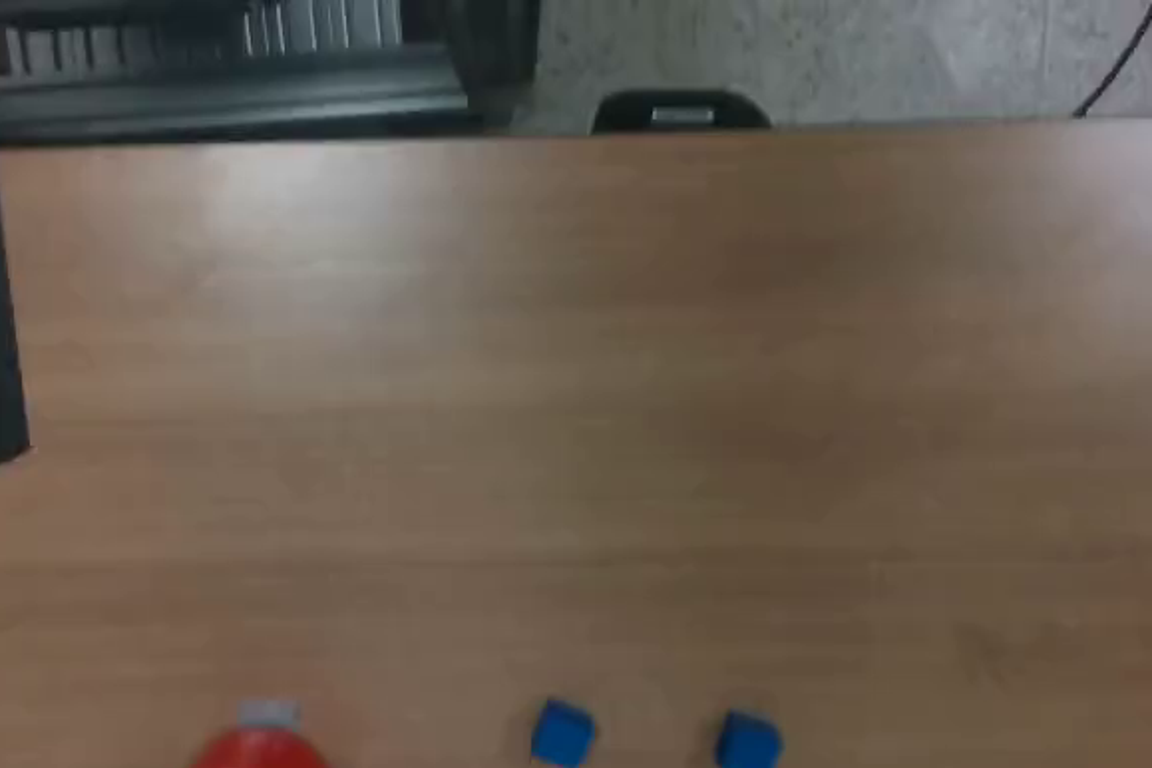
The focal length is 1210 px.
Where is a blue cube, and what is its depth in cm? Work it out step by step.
Location: (566, 727)
Edge pixels: (553, 763), (574, 707)
Size in pixels = sqrt((574 - 553)^2 + (763 - 707)^2) = 60 px
True size: about 3.1 cm
Distance from the camera = focal length * true size / size in pixels = 1210 * 3.1 / 60 = 62.5 cm
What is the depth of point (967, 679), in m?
0.648
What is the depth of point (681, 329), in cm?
61.3
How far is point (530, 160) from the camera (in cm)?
59.8
